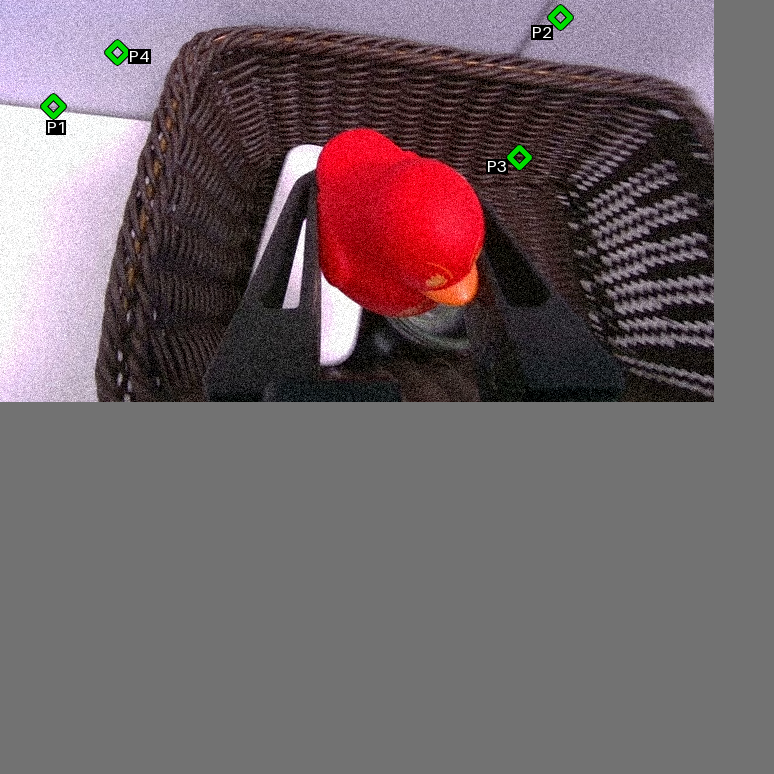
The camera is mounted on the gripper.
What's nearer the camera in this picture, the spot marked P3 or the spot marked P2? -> spot marked P2
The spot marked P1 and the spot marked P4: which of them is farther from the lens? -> spot marked P1
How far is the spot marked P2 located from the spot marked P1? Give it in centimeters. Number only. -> 34.4
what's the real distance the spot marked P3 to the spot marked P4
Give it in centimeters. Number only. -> 27.1
